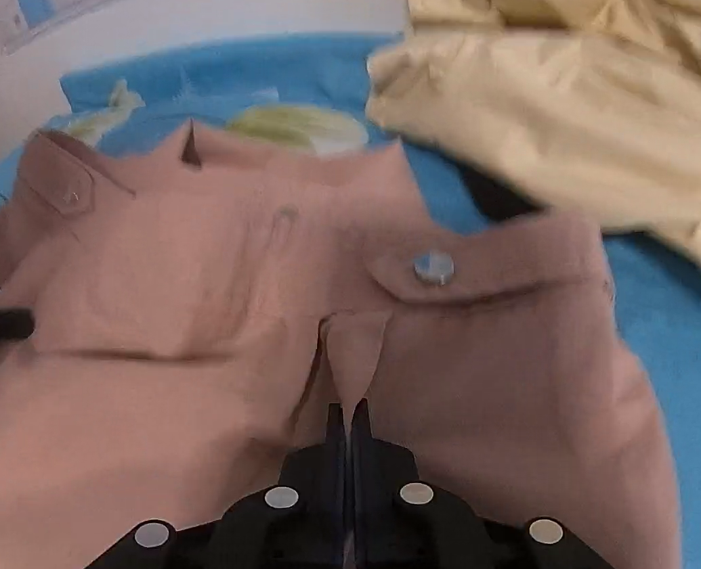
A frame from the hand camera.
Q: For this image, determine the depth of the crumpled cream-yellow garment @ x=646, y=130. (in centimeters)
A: 13.9 cm.
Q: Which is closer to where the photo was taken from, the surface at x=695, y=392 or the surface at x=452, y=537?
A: The surface at x=452, y=537 is nearer.
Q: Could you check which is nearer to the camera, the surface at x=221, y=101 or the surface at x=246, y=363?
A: The surface at x=246, y=363 is nearer the lens.
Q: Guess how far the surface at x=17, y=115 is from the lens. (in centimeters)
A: Estimated at 62.4 cm.
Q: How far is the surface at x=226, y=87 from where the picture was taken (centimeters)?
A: Estimated at 39.4 cm.
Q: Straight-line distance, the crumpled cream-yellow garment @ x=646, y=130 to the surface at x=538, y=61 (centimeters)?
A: It comes to 6.2 cm.
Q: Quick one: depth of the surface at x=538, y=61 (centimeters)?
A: Around 16.9 cm.
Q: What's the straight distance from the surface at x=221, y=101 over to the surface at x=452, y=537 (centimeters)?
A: 39.3 cm or so.
